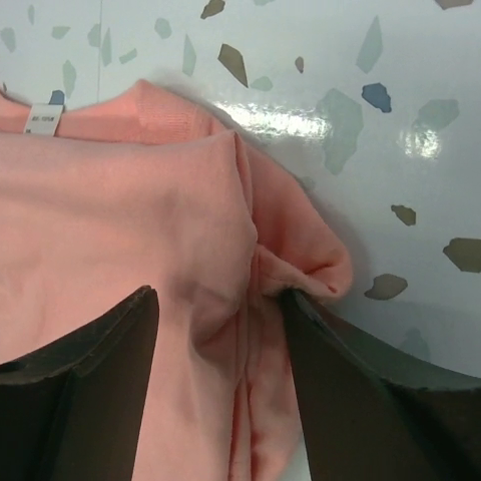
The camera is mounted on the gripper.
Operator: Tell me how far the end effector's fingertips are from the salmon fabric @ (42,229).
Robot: 97 mm
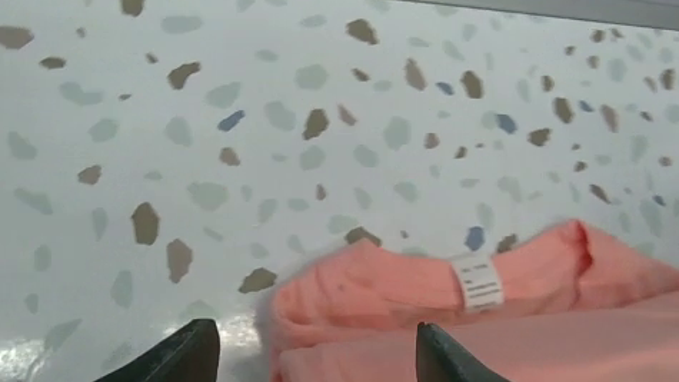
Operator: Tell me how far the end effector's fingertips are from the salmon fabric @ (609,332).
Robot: 195 mm
